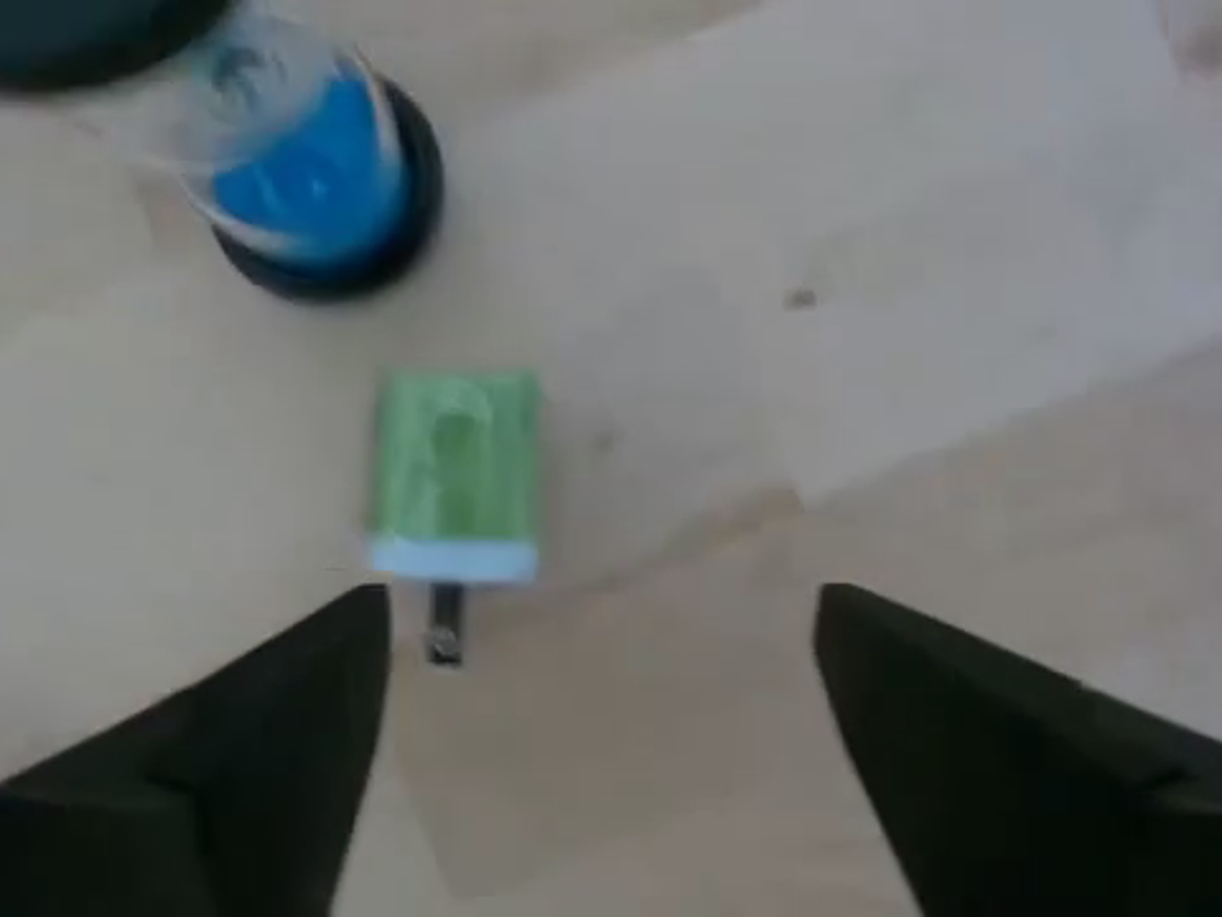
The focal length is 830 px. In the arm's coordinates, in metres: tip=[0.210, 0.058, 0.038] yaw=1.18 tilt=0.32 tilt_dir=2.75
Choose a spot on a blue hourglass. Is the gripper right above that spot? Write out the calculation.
Blue hourglass: at (314, 177)
Going straight down, the gripper lands at: (579, 562)
Error right in the image: about -0.045 m
Error up in the image: about 0.066 m
Image right, in the arm's axes = (cos(yaw), sin(yaw)) = (cos(1.18), sin(1.18)) = (0.381, 0.925)
Image up, in the arm's axes = (-sin(yaw), cos(yaw)) = (-0.925, 0.381)
Move = error right * image right + error up * image up = -0.045 * (0.381, 0.925) + 0.066 * (-0.925, 0.381) = (-0.078, -0.016) m
Target = tip + move = (0.210, 0.058) + (-0.078, -0.016) = (0.132, 0.042) m
Length of the move = sqrt((-0.078)^2 + (-0.016)^2) = 0.080 m
Lined up (within 0.02 m)? 0.080 >= 0.02, so no
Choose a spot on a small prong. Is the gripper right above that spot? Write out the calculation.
Small prong: at (446, 622)
Going straight down, the gripper lands at: (579, 562)
Error right in the image: about -0.026 m
Error up in the image: about -0.011 m
Image right, in the arm's axes = (cos(yaw), sin(yaw)) = (cos(1.18), sin(1.18)) = (0.381, 0.925)
Image up, in the arm's axes = (-sin(yaw), cos(yaw)) = (-0.925, 0.381)
Move = error right * image right + error up * image up = -0.026 * (0.381, 0.925) + (-0.011) * (-0.925, 0.381) = (0.000, -0.028) m
Target = tip + move = (0.210, 0.058) + (0.000, -0.028) = (0.210, 0.030) m
Length of the move = sqrt(0.000^2 + (-0.028)^2) = 0.028 m
Lined up (within 0.02 m)? 0.028 >= 0.02, so no
